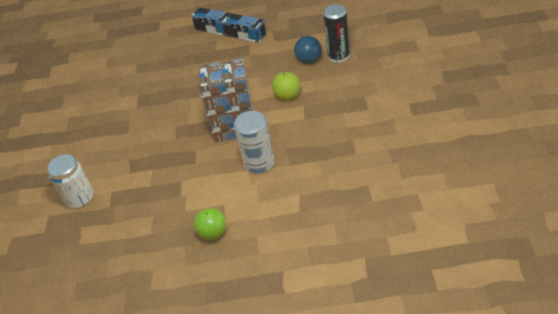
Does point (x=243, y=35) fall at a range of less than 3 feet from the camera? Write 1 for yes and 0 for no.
0
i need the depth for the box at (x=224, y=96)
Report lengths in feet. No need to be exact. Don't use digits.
Four feet
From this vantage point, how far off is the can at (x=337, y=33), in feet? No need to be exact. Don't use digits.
Five feet
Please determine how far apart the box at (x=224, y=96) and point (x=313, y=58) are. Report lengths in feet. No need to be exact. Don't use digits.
One foot
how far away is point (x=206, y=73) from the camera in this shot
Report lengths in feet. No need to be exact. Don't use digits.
Five feet
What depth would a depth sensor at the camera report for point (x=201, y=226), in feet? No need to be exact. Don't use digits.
Four feet
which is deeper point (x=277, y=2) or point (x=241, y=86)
Point (x=277, y=2)
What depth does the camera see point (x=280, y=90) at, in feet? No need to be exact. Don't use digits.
Five feet
